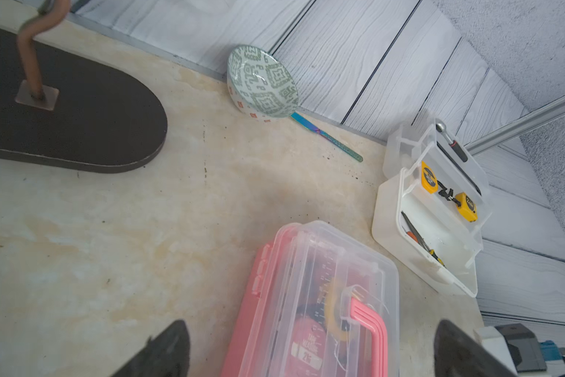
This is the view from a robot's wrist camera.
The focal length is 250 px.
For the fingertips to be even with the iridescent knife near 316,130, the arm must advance 41.8 centimeters.
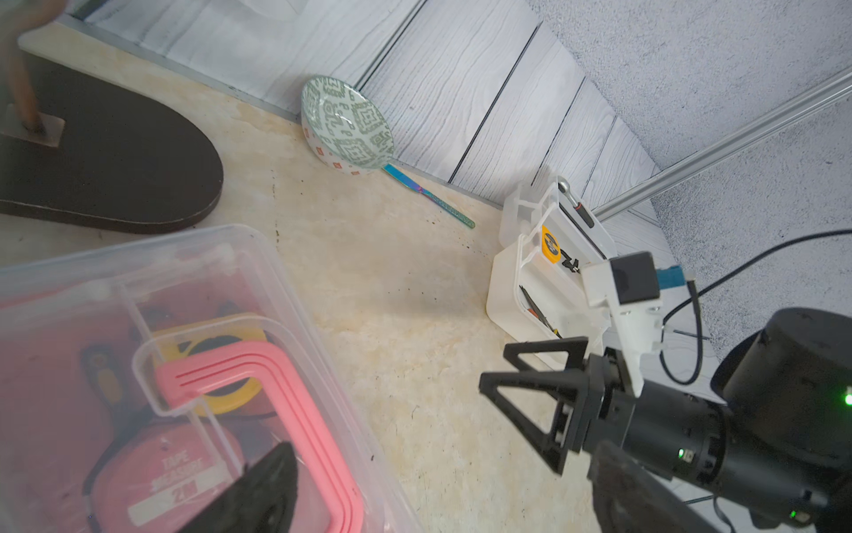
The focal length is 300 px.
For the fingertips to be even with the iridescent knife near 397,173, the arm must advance 42.2 centimeters.
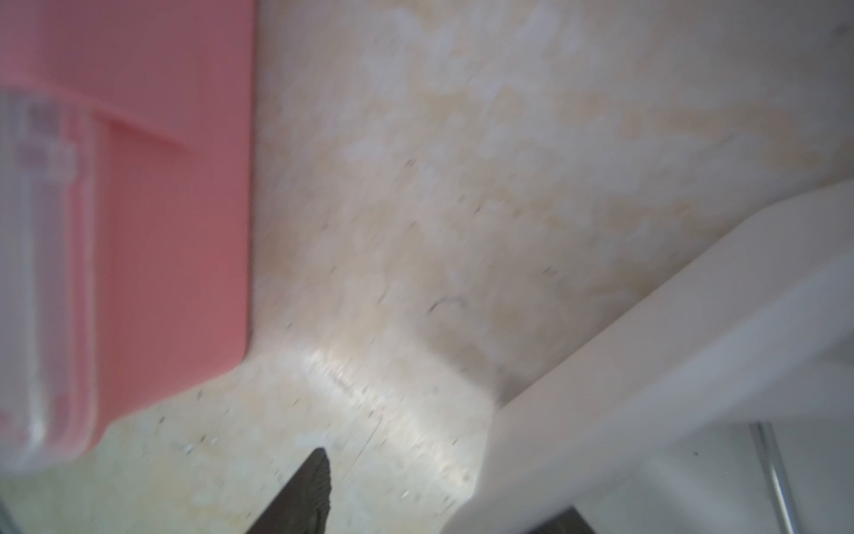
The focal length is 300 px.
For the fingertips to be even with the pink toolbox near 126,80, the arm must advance 5.1 centimeters.
